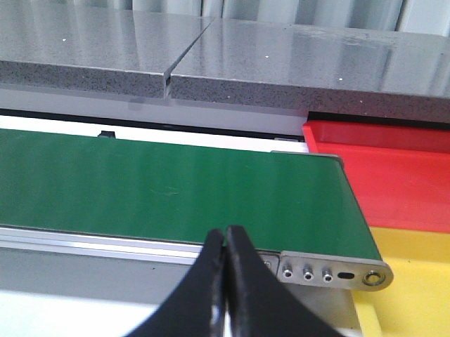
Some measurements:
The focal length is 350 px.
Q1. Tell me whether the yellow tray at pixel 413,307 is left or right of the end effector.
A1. right

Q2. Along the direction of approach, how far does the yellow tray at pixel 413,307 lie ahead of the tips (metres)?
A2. 0.138

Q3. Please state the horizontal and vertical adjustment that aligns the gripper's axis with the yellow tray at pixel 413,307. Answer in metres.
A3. right: 0.158 / down: 0.151

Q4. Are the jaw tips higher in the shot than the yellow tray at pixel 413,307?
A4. yes

